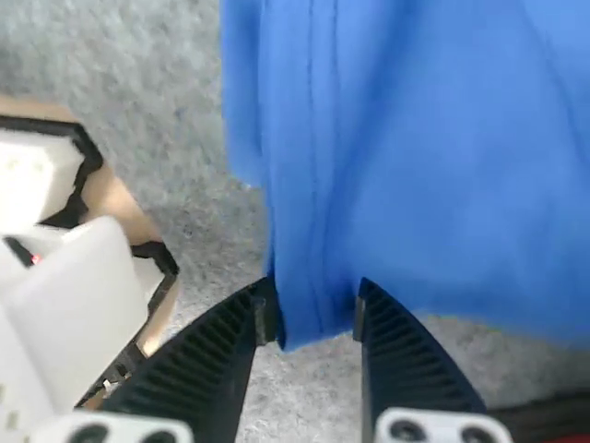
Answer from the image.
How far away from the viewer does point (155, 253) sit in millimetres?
168 millimeters, roughly.
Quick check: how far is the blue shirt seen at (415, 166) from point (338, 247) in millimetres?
My estimate is 36 millimeters.
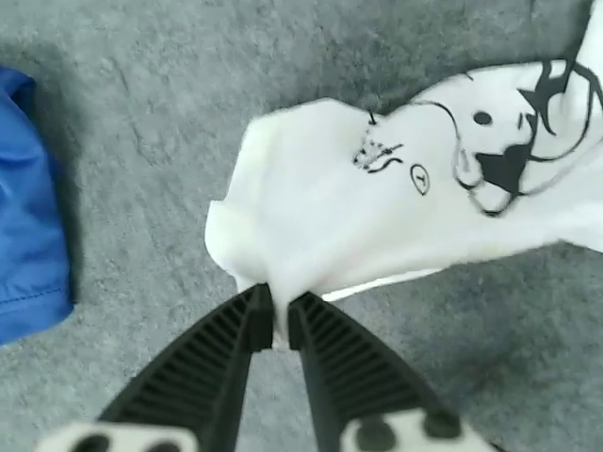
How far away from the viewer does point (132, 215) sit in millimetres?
275 millimeters, roughly.
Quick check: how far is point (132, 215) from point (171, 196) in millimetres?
My estimate is 29 millimeters.
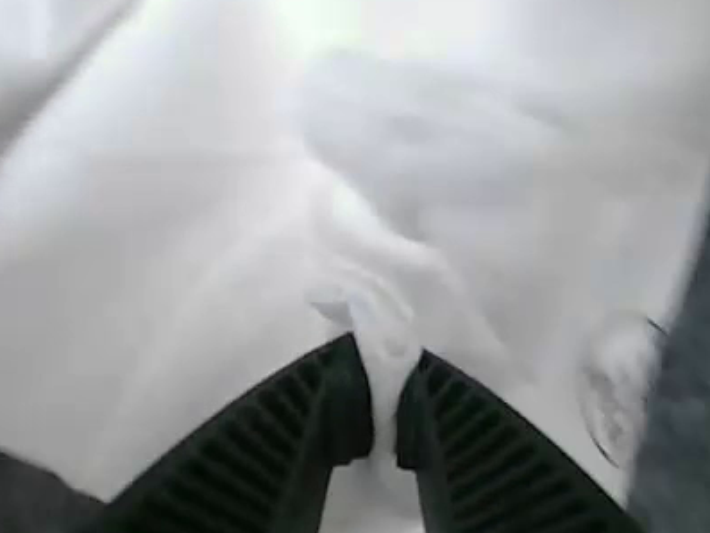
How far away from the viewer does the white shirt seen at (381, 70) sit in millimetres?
132 millimeters, roughly.
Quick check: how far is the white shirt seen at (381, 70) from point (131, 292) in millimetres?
My estimate is 58 millimeters.
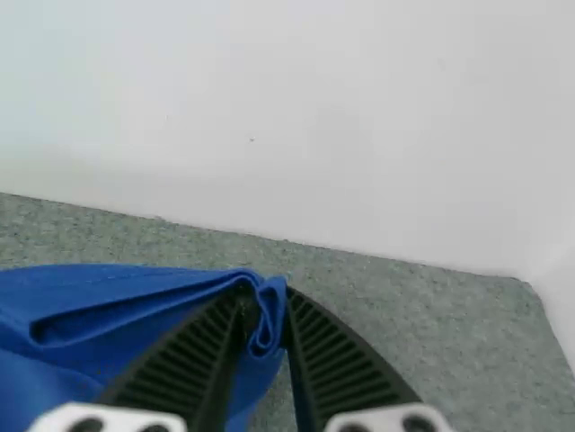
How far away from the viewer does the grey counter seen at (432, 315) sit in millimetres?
466 millimeters, roughly.
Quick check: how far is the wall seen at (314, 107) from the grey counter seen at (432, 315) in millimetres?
My estimate is 274 millimeters.
